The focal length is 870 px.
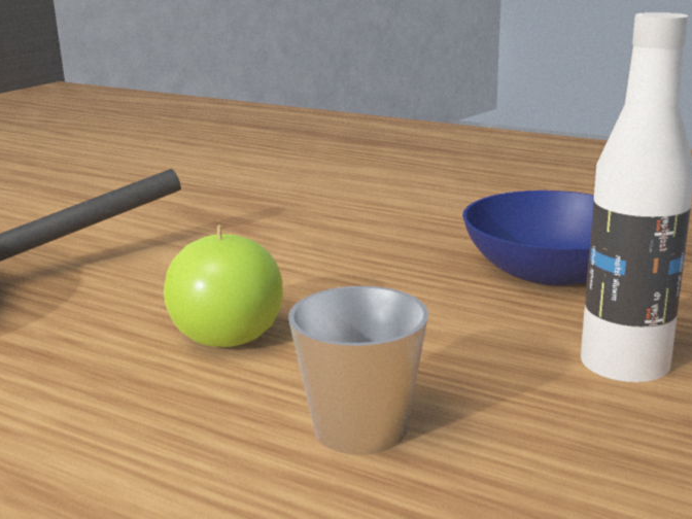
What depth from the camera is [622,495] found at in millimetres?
457

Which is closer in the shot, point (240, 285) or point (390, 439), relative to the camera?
point (390, 439)

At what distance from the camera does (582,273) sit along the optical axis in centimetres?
68.2

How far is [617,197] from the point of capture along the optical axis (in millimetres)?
532

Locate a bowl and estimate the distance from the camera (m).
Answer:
[534, 228], 0.798 m

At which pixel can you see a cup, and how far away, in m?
(359, 375), 0.471 m

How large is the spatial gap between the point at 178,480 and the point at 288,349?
161 mm

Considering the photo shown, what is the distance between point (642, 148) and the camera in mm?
519

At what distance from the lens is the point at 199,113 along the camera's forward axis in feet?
4.561

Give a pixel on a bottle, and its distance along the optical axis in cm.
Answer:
(641,214), 52.7 cm

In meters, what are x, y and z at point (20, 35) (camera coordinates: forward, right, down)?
(1.601, -0.591, -0.406)

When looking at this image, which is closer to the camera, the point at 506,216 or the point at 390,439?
the point at 390,439

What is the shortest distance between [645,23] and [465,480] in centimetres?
28.3

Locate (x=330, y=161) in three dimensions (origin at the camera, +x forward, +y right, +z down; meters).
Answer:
(1.105, -0.020, -0.125)

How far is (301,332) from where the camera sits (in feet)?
1.566

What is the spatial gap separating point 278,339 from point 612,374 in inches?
9.32

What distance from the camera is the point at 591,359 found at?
0.582 meters

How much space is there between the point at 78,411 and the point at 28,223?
0.246m

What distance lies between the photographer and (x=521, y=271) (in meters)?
0.695
